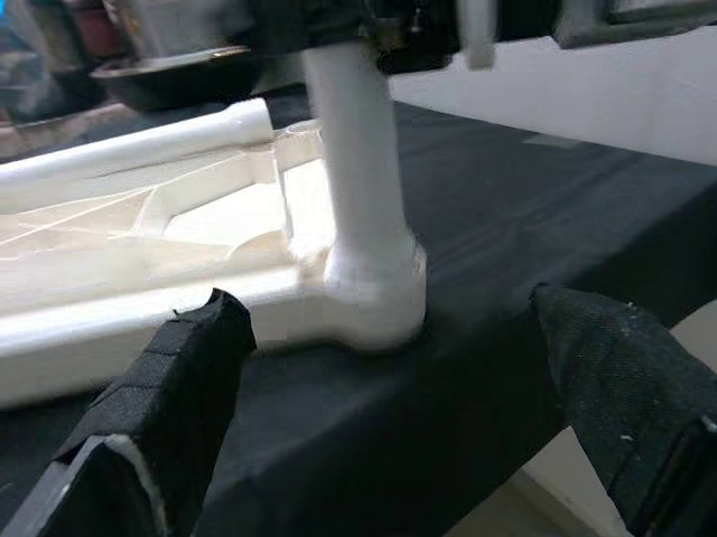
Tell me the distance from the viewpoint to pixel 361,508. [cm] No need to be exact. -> 21 centimetres.
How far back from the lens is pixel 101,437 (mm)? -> 59 millimetres.
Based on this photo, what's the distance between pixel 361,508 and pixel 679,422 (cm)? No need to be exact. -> 18 centimetres.
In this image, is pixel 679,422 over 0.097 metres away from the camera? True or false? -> False.
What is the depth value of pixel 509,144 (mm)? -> 483 millimetres.
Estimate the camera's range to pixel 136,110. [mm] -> 843 millimetres.
